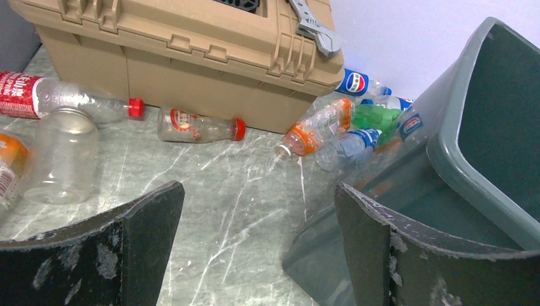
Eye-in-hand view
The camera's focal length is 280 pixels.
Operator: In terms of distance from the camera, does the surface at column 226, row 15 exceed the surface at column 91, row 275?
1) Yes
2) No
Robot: 1
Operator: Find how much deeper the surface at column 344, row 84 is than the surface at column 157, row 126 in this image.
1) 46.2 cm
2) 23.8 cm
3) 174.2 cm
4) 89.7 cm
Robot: 2
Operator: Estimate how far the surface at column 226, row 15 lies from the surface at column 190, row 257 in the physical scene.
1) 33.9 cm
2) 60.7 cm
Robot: 1
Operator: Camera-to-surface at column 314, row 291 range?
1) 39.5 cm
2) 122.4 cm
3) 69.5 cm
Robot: 1
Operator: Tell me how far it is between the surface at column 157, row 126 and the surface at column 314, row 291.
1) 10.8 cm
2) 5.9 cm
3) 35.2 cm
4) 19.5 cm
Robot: 3
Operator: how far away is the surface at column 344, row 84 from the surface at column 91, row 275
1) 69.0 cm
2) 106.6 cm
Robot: 1
